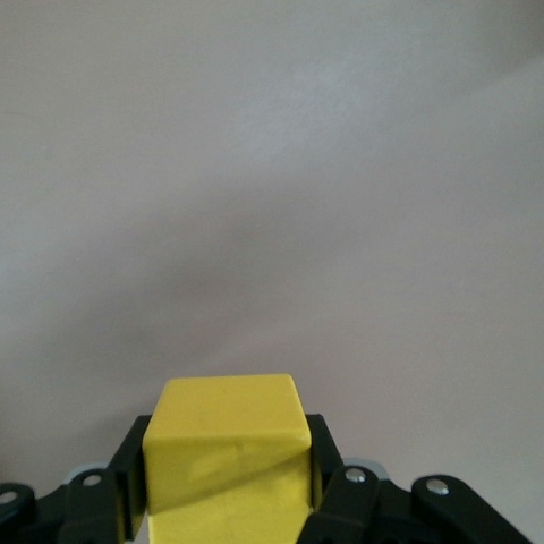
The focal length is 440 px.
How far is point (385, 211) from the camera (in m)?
0.449
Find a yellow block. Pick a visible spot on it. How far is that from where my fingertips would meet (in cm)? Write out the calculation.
Where the fingertips would meet: at (231, 433), depth ~ 16.4 cm
Yellow block: at (228, 436), depth ~ 12.3 cm
Forward = object depth - fingertip depth = 12.3 - 16.4 = -4.1 cm
Right of the fingertips ~ 0.2 cm
Down from the fingertips ~ -1.4 cm
Distance = sqrt(forward**2 + right**2 + down**2) = sqrt((-4.1)**2 + 0.2**2 + (-1.4)**2) = 4.3 cm
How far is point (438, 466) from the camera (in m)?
0.526
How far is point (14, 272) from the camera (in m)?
0.462
